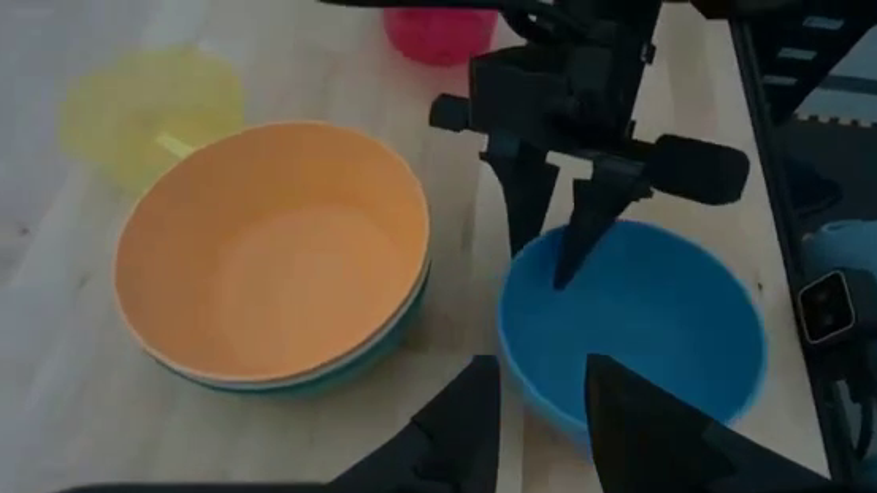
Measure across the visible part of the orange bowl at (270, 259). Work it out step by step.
Physical span ≈ 16.5 cm
Opposite edges: (123, 312), (422, 193)
Span in the image = √((422 − 123)² + (312 − 193)²) = 322 px
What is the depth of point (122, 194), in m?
0.37
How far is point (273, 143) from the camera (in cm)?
31.1
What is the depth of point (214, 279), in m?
0.32
